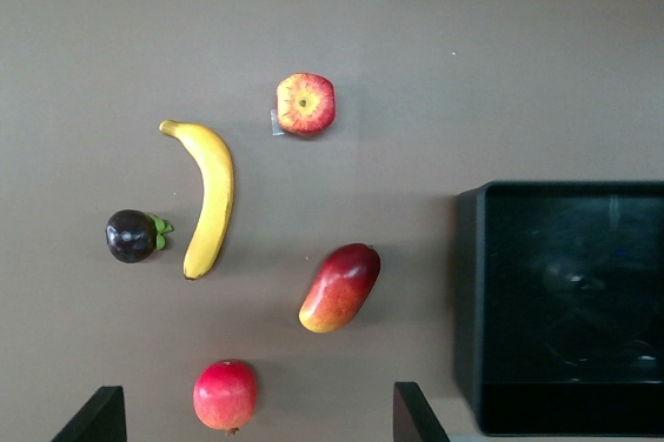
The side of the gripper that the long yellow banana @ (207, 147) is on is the left.
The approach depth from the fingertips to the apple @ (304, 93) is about 13 inches.
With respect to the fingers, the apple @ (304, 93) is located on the right.
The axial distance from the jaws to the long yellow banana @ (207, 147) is 15 inches.
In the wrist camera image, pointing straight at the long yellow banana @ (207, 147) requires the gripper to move up.
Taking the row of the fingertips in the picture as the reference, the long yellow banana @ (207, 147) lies above it.
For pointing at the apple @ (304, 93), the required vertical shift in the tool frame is up.
